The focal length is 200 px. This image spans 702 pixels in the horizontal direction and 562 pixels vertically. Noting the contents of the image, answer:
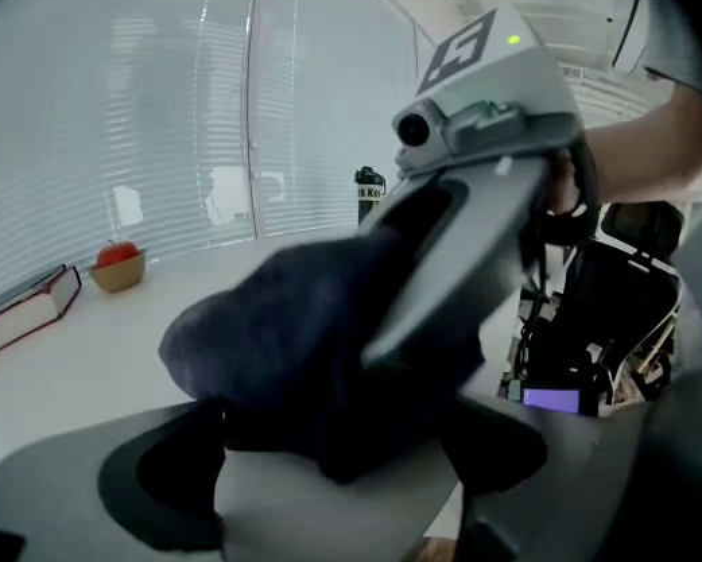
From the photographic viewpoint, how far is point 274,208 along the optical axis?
64.6 cm

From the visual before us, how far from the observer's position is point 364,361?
0.231ft

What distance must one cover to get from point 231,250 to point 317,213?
0.395 meters

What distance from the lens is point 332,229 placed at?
76.7cm

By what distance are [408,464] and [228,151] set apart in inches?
29.16

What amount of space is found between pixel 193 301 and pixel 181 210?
0.410 meters

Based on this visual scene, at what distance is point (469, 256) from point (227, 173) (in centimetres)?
67.3

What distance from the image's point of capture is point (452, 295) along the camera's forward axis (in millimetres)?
67

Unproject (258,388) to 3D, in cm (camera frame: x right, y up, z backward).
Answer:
(-3.0, -3.6, -5.7)

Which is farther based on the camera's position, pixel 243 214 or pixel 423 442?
pixel 243 214

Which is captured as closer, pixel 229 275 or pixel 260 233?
pixel 229 275

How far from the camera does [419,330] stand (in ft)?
0.221

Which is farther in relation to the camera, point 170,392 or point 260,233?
point 260,233

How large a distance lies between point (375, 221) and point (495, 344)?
16.7 centimetres

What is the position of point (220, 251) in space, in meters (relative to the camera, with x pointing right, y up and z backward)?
(-0.338, 0.083, -0.468)

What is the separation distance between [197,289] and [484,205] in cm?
33.2

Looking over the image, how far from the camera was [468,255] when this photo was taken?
0.230 feet

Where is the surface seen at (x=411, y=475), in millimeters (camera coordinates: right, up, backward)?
(32, -94, -73)

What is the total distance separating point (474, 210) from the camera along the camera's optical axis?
0.266 feet

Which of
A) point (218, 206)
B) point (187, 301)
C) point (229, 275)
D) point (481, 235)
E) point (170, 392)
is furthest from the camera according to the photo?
point (218, 206)

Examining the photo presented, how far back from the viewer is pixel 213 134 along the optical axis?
17.40 inches

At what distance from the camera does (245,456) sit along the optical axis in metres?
0.074

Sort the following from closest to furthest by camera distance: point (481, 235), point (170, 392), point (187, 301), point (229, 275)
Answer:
point (481, 235) < point (170, 392) < point (187, 301) < point (229, 275)
